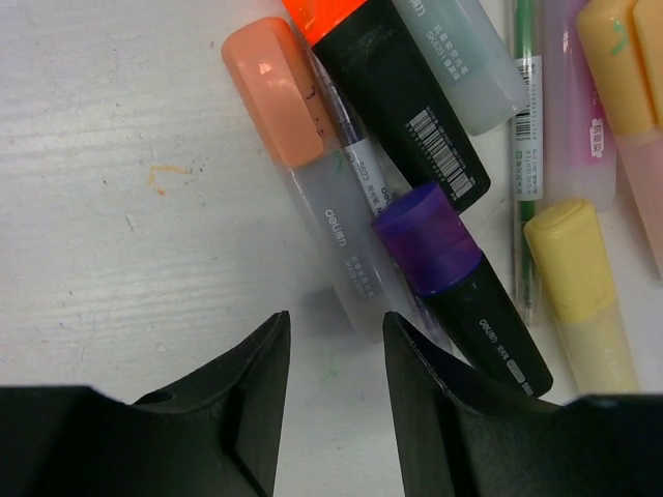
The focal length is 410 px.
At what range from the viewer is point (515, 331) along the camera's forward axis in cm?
15.5

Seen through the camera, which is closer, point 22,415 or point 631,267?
point 22,415

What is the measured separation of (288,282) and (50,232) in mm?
91

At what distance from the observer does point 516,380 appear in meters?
0.163

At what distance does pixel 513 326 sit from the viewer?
154 mm

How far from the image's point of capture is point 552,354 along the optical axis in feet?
0.576

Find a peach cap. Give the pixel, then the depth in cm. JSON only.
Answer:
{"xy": [275, 91], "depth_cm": 12.7}

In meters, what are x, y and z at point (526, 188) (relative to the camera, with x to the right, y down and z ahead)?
(0.067, -0.024, 0.146)

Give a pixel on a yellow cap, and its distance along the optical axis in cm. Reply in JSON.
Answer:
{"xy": [565, 254], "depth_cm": 13.6}

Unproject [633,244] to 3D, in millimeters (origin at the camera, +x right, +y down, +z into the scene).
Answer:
(118, -4, 162)

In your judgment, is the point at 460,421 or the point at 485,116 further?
the point at 485,116

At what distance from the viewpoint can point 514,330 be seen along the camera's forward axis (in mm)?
155

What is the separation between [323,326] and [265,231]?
0.046 m

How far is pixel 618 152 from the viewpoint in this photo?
137 millimetres

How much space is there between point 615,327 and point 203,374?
14.7 cm

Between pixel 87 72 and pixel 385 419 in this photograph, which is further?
pixel 385 419

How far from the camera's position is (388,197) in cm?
14.5

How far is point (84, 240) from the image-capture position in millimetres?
152

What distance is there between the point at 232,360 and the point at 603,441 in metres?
0.079

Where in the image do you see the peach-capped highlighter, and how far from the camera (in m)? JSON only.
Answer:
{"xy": [332, 238], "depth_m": 0.150}

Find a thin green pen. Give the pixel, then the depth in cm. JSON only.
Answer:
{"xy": [526, 155], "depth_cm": 14.2}

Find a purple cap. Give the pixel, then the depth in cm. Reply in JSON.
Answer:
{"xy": [425, 238], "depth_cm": 13.5}
